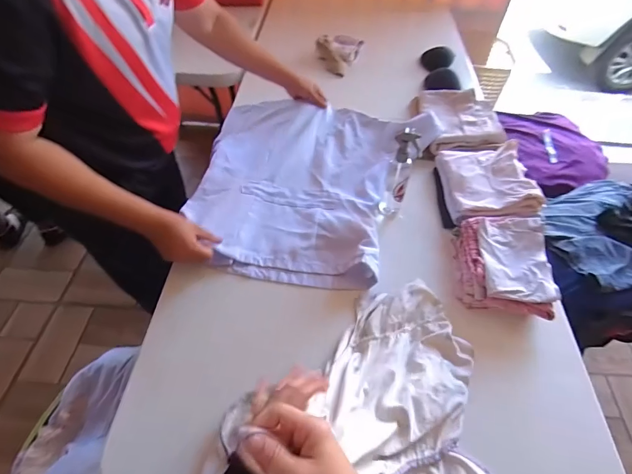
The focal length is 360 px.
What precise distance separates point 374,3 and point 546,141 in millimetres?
973

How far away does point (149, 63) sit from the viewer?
0.65 metres

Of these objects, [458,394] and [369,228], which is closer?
[458,394]

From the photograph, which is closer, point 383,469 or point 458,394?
point 383,469

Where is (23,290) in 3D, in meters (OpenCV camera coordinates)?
(-1.210, 0.221, 1.577)

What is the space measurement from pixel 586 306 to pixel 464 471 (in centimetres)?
58.0

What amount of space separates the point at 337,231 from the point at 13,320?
56.52 inches

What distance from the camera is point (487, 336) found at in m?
0.65

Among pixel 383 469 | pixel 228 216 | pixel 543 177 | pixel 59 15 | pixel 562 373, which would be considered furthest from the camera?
pixel 543 177

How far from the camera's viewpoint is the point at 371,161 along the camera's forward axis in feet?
2.95

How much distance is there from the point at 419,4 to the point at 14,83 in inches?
62.04

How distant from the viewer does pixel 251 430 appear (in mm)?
304

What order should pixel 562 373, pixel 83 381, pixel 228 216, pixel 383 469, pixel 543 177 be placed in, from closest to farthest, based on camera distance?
pixel 383 469 → pixel 562 373 → pixel 228 216 → pixel 83 381 → pixel 543 177

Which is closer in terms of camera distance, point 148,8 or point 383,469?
point 383,469

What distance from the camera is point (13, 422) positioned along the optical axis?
1225mm

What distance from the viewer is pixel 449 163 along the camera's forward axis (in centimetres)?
81.5

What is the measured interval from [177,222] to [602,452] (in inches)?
29.98

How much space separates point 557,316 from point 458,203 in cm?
27.9

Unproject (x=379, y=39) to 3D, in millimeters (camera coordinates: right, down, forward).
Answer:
(227, -702, 1270)

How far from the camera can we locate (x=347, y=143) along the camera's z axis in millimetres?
946

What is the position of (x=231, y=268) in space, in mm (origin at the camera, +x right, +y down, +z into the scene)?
(-161, 62, 708)

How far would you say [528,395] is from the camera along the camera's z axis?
1.917ft

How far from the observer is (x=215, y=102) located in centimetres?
156.9
